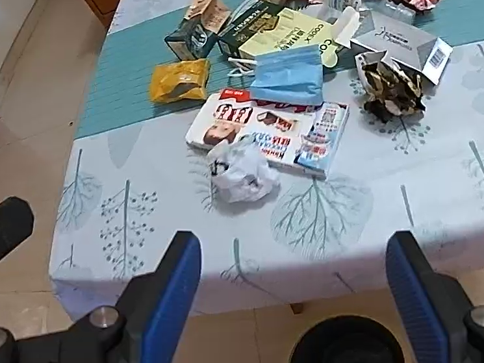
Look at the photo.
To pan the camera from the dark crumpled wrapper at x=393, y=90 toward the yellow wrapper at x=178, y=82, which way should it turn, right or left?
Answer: Left
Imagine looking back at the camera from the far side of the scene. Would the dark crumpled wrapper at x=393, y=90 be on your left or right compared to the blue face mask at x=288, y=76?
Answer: Left
